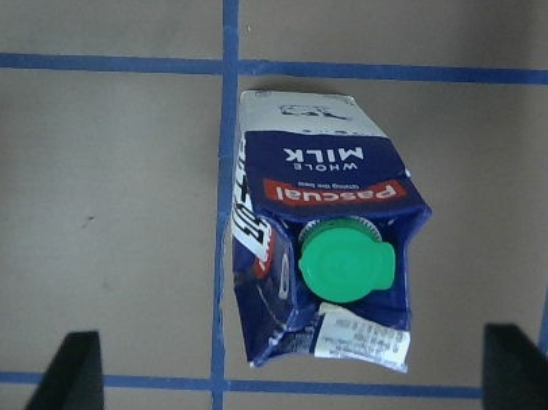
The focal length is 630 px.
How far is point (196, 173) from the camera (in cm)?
42.7
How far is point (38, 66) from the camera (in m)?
0.411
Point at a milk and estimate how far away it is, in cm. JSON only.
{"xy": [327, 236], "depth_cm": 23.3}
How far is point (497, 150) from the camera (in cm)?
42.2
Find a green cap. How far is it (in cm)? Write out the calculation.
Pixel: (346, 266)
Opposite edges: (298, 260), (394, 260)
Size in the image = 394 - 298 = 96 px
Physical size ≈ 3.6 cm
Distance from the camera = focal length · physical size / size in the image = 630 · 3.6 / 96 = 23.6 cm
